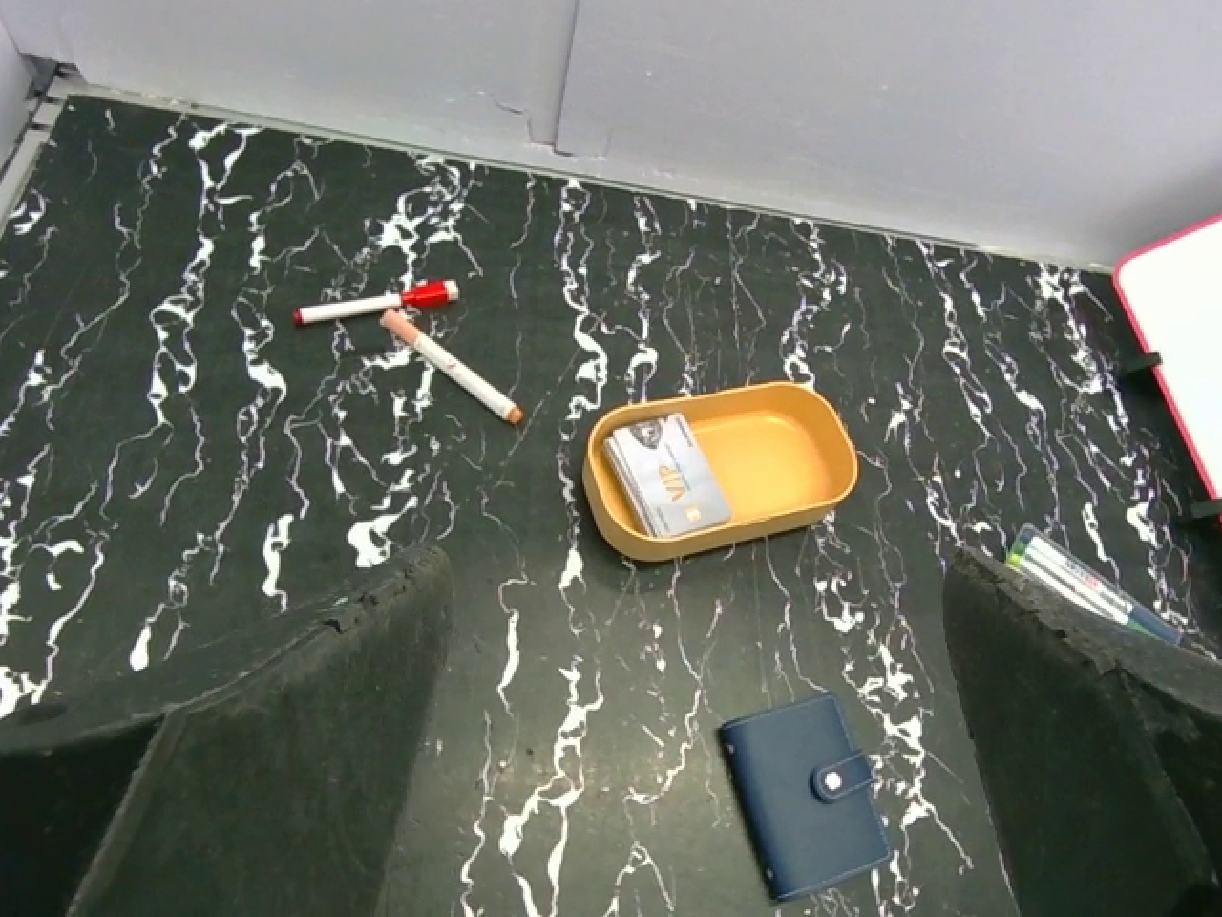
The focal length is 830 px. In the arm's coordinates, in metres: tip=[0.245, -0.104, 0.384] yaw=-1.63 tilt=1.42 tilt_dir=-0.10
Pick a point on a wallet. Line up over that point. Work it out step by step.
Wallet: at (799, 768)
Going straight down, the gripper lands at: (512, 828)
Error right in the image ≈ 0.163 m
Error up in the image ≈ 0.038 m
Image right, in the arm's axes = (cos(yaw), sin(yaw)) = (cos(-1.63), sin(-1.63)) = (-0.059, -0.998)
Image up, in the arm's axes = (-sin(yaw), cos(yaw)) = (0.998, -0.059)
Move = error right · image right + error up · image up = 0.163 · (-0.059, -0.998) + 0.038 · (0.998, -0.059) = (0.028, -0.165) m
Goal = tip + move = (0.245, -0.104) + (0.028, -0.165) = (0.273, -0.269) m
Distance to move = √(0.028² + (-0.165)²) = 0.167 m
Lined up to begin with (within 0.02 m)? 0.167 ≥ 0.02, so no
